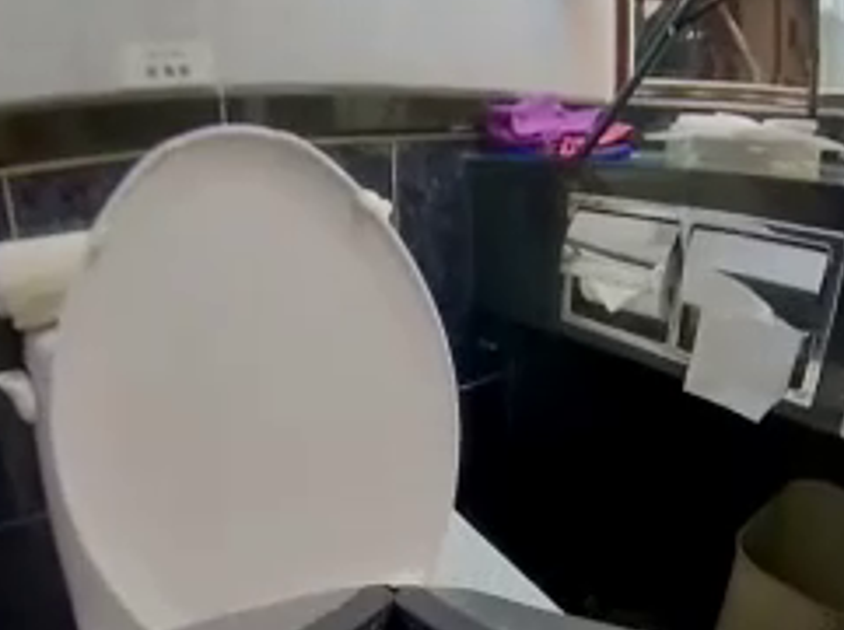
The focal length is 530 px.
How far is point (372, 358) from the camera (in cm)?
47.7
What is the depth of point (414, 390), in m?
0.497
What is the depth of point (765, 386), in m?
0.440
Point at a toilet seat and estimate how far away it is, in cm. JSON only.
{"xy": [250, 400], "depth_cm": 42.6}
